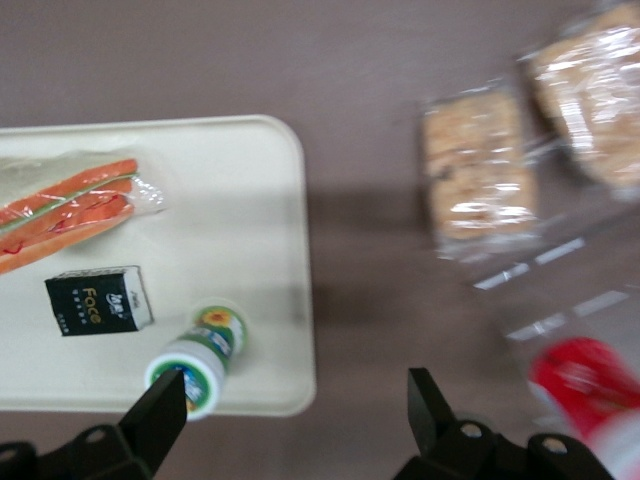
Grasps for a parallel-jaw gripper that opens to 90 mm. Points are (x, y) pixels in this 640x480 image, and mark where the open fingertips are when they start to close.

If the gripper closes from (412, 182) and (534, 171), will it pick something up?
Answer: Yes

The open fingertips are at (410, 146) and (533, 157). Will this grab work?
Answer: Yes

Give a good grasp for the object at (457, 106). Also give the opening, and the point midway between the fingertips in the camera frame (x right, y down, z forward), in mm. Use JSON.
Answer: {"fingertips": [[410, 174], [534, 161]], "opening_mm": 87, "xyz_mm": [105, -52, 274]}

